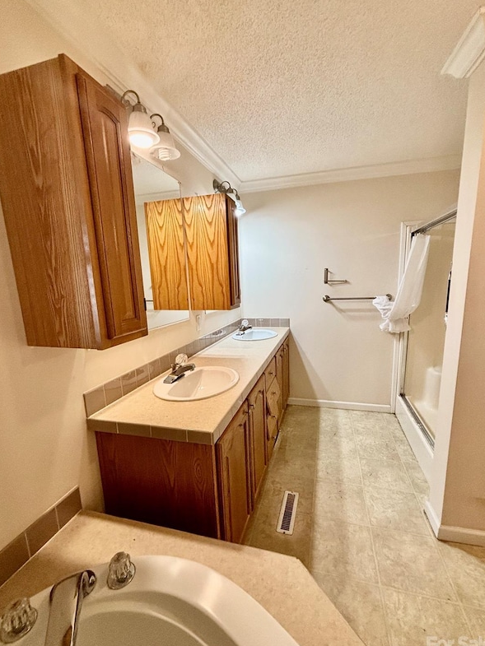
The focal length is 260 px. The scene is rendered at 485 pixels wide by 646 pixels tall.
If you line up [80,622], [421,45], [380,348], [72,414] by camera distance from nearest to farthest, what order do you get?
1. [80,622]
2. [72,414]
3. [421,45]
4. [380,348]

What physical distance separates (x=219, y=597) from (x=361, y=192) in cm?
293

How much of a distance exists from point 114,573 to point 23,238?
1004mm

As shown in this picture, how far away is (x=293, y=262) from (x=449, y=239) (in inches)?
53.4

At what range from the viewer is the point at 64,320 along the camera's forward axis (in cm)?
83

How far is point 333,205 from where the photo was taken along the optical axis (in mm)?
2594

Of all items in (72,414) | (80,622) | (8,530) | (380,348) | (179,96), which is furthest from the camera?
(380,348)

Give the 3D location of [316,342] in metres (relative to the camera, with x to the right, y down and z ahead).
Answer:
(0.80, 0.22, 2.80)

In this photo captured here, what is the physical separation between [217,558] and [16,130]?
1404 mm

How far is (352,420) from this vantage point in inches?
102

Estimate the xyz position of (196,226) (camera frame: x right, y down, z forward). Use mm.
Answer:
(-315, -659, 1861)

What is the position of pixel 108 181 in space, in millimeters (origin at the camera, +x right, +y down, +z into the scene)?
(-423, -444, 863)

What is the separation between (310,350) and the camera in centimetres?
284

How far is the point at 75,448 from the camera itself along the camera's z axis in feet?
3.34

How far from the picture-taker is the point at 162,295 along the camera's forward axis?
1662 millimetres

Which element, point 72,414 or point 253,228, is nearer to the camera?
point 72,414

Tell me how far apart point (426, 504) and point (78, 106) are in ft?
8.01

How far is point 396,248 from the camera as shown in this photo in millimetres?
2472

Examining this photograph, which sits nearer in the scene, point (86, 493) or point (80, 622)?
point (80, 622)

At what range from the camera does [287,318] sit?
2.87 metres

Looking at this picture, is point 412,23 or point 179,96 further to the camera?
point 179,96

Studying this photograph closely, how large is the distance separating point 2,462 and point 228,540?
92 cm

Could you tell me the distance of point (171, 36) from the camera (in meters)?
1.14
